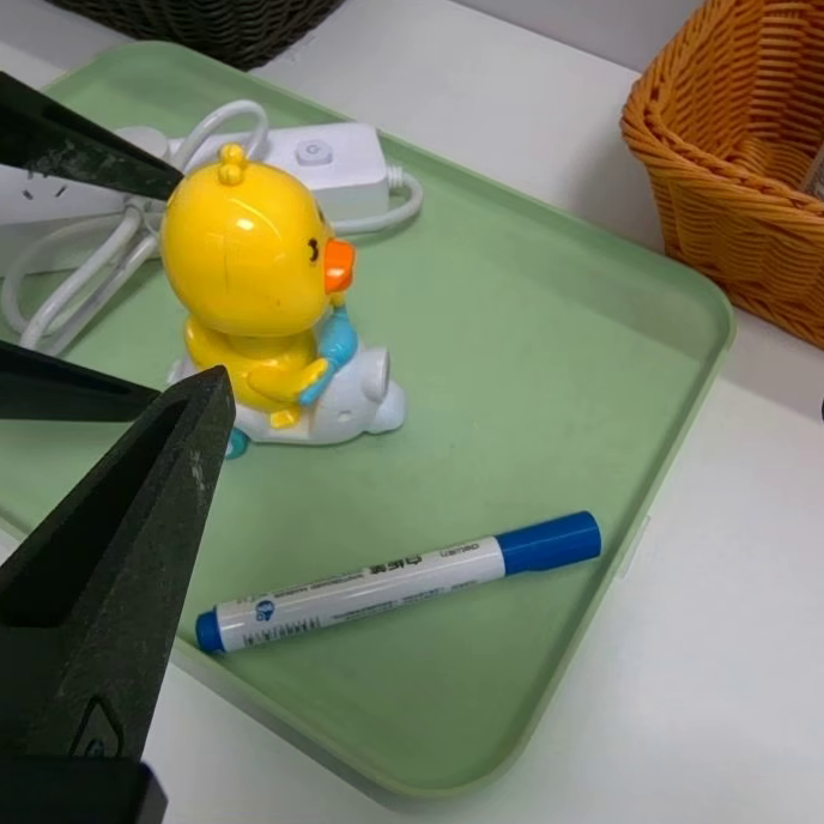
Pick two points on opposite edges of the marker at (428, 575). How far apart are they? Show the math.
True size ≈ 14.4 cm
Edge pixels: (196, 635), (599, 531)
Size in the image = sqrt((599 - 196)^2 + (635 - 531)^2) = 416 px
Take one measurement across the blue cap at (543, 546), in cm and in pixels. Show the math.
True size ≈ 3.7 cm
Edge pixels: (503, 558), (599, 531)
Size in the image = sqrt((599 - 503)^2 + (558 - 531)^2) = 100 px
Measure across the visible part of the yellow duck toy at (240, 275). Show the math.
True size ≈ 5.3 cm
Edge pixels: (162, 229), (317, 322)
Size in the image = sqrt((317 - 162)^2 + (322 - 229)^2) = 181 px
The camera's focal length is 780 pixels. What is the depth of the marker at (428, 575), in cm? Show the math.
Distance from the camera = focal length * true size / size in the image = 780 * 14.4 / 416 = 27.0 cm
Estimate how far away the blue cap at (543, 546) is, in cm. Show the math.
Distance from the camera = focal length * true size / size in the image = 780 * 3.7 / 100 = 28.9 cm
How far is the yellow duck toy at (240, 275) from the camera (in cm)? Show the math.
Distance from the camera = focal length * true size / size in the image = 780 * 5.3 / 181 = 22.8 cm
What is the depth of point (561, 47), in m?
0.502
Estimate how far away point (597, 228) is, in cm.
38.4
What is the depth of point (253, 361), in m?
0.270
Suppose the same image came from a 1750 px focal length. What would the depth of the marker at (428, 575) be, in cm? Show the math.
Distance from the camera = focal length * true size / size in the image = 1750 * 14.4 / 416 = 60.6 cm
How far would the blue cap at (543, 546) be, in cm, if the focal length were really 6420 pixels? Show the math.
Distance from the camera = focal length * true size / size in the image = 6420 * 3.7 / 100 = 237.5 cm
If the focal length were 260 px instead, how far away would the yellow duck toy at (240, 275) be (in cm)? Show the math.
Distance from the camera = focal length * true size / size in the image = 260 * 5.3 / 181 = 7.6 cm
